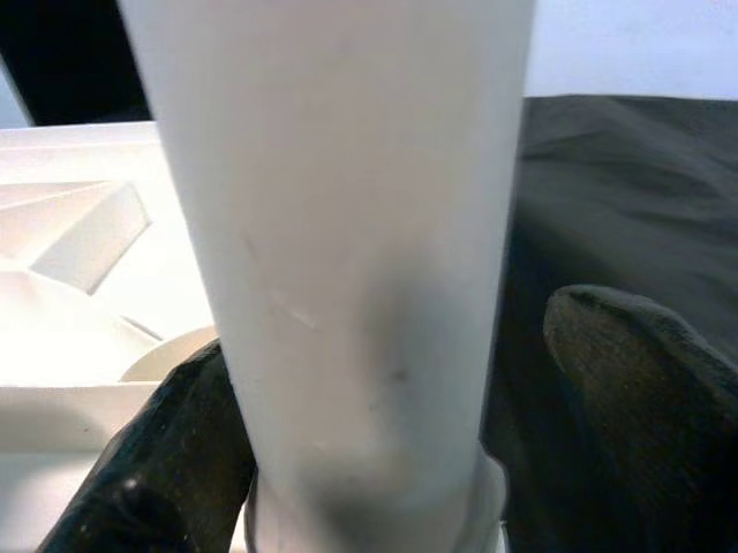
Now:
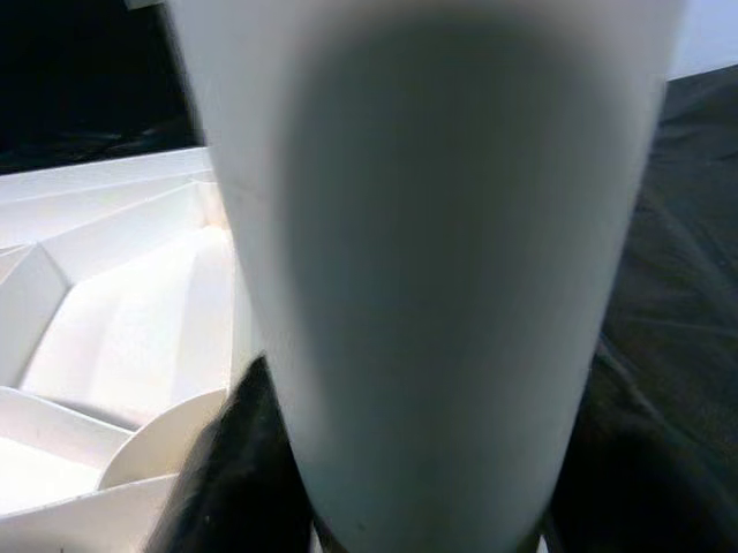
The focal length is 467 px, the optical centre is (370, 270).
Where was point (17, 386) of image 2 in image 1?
[91, 293]
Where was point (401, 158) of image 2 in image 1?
out of view
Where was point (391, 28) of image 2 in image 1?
out of view
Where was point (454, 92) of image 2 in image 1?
out of view
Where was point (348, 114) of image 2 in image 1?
out of view
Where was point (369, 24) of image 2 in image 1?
out of view
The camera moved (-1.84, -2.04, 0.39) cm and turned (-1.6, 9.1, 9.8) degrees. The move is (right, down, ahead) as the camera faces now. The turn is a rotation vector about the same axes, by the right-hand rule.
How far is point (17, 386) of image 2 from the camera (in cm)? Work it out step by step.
Same point in image 1: (91, 293)
Lens distortion: small
Corrected for the turn = (91, 293) rotated by (1.6, -9.1, -9.8) degrees = (-12, 341)
Parallax in y = 341 - 386 = -45 px
Pixels from centre = 341 - 270 = 71 px
Depth = (focal length × move down - pixels from centre × move ahead) / parallax = (467 × (-2.04) - 71 × 0.39) / (-45) = (-952.68 - 27.69) / (-45) = -980.37 / (-45) = 21.8 cm
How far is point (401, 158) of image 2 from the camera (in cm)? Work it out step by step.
Same point in image 1: out of view, so can't triangulate
Depth by eye ≈ 4.3 cm
